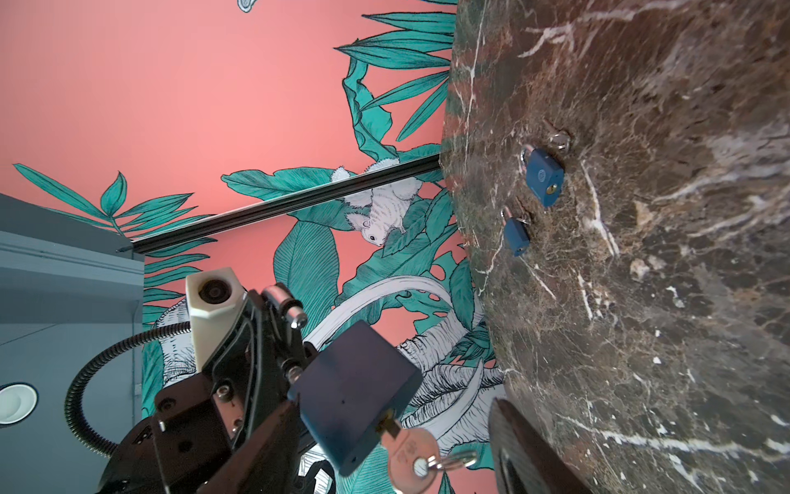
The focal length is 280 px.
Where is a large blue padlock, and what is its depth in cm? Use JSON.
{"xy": [355, 385], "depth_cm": 10.8}
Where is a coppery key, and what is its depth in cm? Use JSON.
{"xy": [410, 453], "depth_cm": 10.2}
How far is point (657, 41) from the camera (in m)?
0.139
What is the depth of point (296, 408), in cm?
9.1
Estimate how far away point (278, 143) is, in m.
0.609
